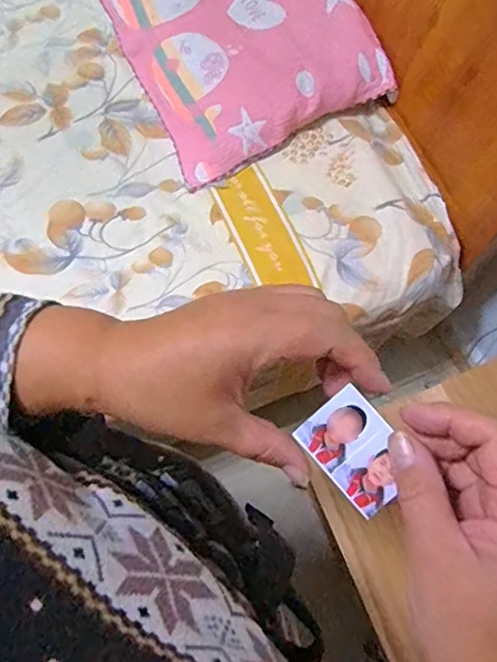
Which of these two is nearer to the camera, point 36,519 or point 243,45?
point 36,519

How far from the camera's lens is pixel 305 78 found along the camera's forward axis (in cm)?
97.9

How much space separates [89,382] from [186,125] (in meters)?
0.865

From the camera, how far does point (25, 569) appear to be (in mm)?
225

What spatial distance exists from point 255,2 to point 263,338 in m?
0.991

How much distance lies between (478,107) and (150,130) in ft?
1.948

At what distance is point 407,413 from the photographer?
0.259 meters

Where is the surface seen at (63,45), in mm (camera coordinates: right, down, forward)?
(-386, -597, 1138)

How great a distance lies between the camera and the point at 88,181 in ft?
3.365

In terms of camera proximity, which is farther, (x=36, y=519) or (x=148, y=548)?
(x=148, y=548)

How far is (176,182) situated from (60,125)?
0.898 ft

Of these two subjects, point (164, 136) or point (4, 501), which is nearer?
point (4, 501)

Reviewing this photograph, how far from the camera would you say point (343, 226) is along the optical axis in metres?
0.974

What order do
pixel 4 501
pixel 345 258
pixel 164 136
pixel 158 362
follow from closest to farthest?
pixel 4 501, pixel 158 362, pixel 345 258, pixel 164 136

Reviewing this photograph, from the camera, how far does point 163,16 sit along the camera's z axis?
107.9 centimetres

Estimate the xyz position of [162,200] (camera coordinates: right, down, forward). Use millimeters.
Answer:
(-157, -241, 1011)

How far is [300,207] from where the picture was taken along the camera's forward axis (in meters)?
0.998

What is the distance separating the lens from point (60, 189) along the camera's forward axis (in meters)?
1.017

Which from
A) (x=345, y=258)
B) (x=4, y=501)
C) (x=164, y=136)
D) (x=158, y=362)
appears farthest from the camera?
(x=164, y=136)

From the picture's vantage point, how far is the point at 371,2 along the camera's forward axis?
996mm

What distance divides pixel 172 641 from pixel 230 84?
37.53 inches

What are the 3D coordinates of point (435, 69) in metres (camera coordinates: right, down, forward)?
(0.320, -0.448, 0.919)

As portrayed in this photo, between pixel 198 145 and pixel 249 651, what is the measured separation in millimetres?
907
